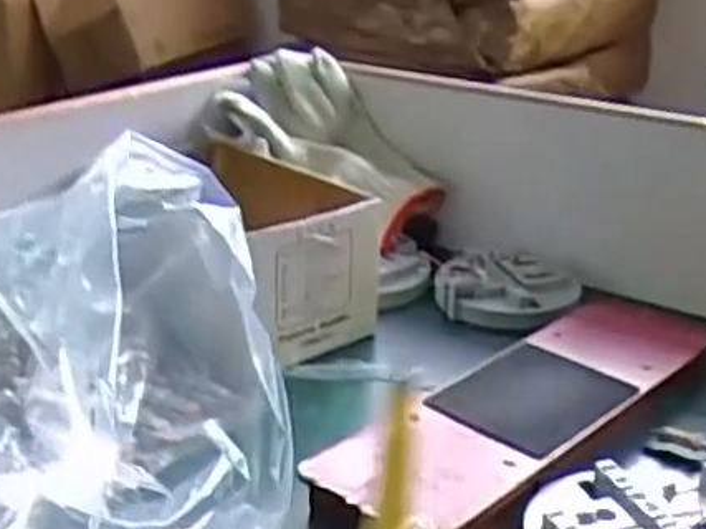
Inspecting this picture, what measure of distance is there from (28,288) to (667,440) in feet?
1.129

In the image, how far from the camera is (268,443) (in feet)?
1.615

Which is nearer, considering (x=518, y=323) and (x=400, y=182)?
(x=518, y=323)

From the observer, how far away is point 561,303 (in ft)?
2.282

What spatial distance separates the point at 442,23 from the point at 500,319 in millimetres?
963

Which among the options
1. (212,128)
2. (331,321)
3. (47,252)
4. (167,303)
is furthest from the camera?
(212,128)

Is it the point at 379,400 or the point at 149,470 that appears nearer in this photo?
the point at 149,470

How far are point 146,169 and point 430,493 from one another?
0.696 feet

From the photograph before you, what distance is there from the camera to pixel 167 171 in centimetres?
50.1

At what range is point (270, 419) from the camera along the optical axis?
0.504 m

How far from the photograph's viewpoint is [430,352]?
65.4 centimetres

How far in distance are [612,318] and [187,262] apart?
0.285 m

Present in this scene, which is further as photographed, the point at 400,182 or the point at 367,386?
the point at 400,182

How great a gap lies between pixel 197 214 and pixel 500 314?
0.845ft

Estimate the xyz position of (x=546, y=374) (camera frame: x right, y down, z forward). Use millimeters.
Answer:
(112, 63, 571)

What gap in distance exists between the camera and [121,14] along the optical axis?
2202 millimetres

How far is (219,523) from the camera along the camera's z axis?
1.478ft

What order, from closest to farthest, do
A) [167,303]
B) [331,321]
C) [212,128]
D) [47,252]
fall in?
[47,252]
[167,303]
[331,321]
[212,128]

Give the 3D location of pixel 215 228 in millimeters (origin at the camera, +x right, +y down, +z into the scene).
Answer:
(-71, -18, 513)

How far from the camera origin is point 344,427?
596 mm

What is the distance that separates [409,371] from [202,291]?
0.485 ft

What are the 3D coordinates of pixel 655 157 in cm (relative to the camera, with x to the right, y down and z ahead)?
(24.7, -8.7, 81.0)

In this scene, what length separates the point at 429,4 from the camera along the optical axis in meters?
1.484
